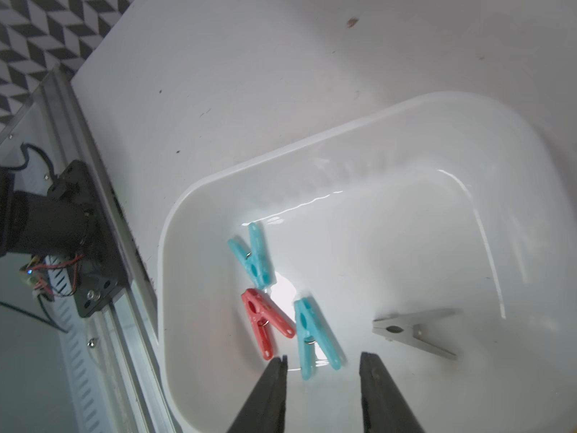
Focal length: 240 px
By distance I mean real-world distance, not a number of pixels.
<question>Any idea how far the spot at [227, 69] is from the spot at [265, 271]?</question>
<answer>221mm.</answer>
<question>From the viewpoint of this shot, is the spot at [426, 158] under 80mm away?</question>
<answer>No.</answer>
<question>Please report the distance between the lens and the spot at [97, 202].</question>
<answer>322mm.</answer>
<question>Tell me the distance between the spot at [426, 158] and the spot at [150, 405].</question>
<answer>340mm.</answer>
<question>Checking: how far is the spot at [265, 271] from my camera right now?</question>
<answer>212mm.</answer>
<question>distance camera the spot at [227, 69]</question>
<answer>287mm.</answer>
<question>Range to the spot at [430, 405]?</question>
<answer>153mm.</answer>
